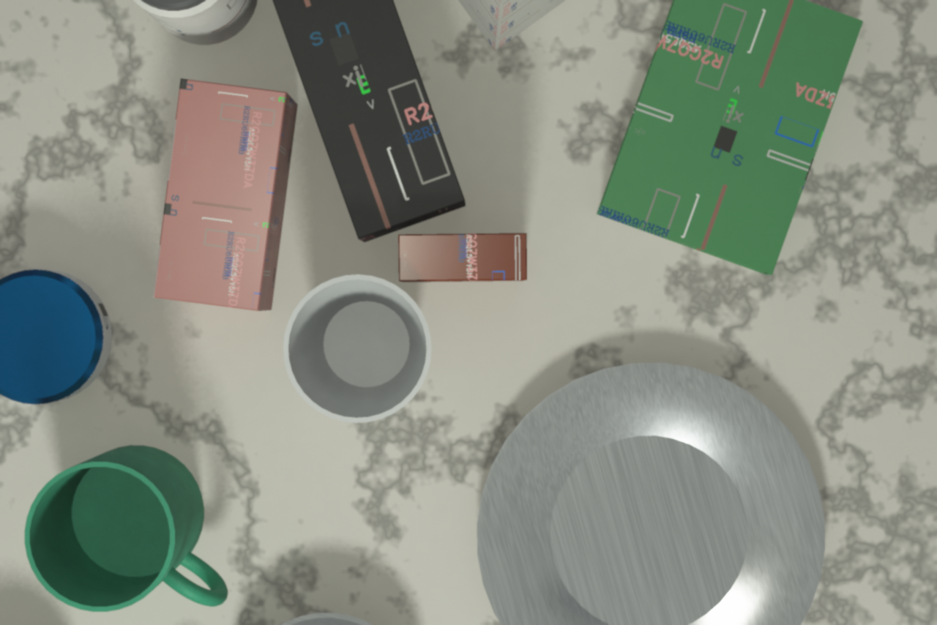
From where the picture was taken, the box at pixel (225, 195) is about 108 centimetres away.
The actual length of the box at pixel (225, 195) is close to 13 centimetres.
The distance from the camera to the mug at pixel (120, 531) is 115 centimetres.
